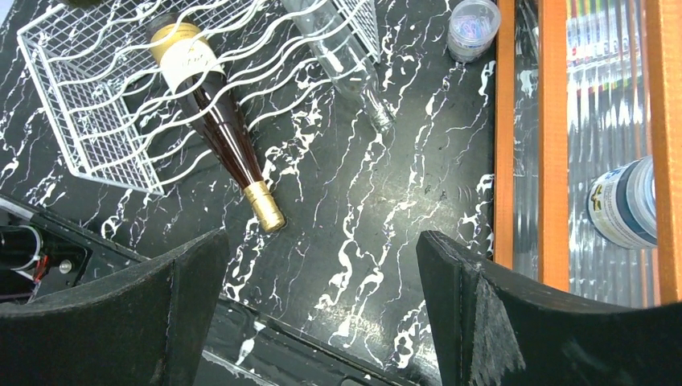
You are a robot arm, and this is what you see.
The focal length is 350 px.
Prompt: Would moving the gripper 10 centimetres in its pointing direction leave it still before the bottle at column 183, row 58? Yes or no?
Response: yes

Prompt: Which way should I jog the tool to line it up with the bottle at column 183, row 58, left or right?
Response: left

